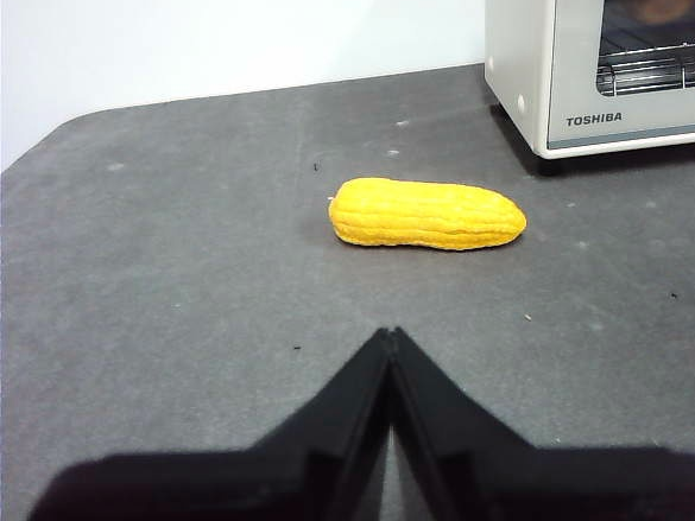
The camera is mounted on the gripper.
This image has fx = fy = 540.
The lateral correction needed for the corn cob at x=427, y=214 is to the right.
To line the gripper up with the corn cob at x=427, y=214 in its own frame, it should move 2.4 centimeters to the right and 4.1 centimeters down.
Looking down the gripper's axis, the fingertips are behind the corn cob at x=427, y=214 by 23.7 centimeters.
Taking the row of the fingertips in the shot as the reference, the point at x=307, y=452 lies below it.
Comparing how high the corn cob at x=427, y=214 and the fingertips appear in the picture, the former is higher.
